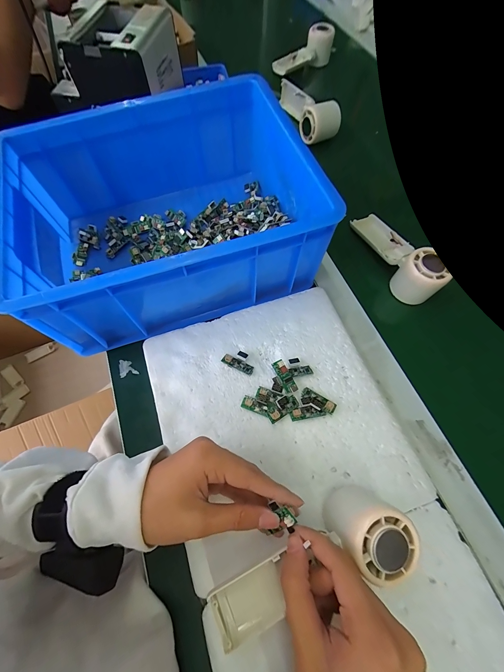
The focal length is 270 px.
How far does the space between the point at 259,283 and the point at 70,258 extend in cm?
27.7

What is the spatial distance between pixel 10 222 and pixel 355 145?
1.899 ft

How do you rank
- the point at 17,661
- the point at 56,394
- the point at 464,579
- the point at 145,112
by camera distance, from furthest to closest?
the point at 56,394 → the point at 145,112 → the point at 464,579 → the point at 17,661

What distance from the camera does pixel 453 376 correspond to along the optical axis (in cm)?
44.9

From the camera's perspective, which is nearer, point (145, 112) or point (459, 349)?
point (145, 112)

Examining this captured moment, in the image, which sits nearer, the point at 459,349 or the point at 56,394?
the point at 459,349

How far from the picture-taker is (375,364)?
34.5 centimetres

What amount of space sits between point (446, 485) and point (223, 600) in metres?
0.245

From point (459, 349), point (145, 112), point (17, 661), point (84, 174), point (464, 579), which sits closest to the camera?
point (17, 661)

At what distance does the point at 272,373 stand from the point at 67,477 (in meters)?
0.225

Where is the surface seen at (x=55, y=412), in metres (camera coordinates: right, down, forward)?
(-0.519, 0.205, 0.690)

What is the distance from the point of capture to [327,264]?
0.399 meters

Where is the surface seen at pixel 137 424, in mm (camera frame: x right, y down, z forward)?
(-134, 105, 307)

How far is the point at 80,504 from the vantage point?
0.199m

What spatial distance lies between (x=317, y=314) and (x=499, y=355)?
295 mm

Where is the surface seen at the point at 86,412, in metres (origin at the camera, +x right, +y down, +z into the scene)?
(-0.460, 0.215, 0.726)

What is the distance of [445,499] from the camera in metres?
0.281

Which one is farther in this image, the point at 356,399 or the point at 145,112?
the point at 145,112

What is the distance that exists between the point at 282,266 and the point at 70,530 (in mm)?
311

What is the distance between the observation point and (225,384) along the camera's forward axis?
0.316 meters

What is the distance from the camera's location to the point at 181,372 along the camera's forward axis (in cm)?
32.2

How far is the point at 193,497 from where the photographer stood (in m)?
0.201

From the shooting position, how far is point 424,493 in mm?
271
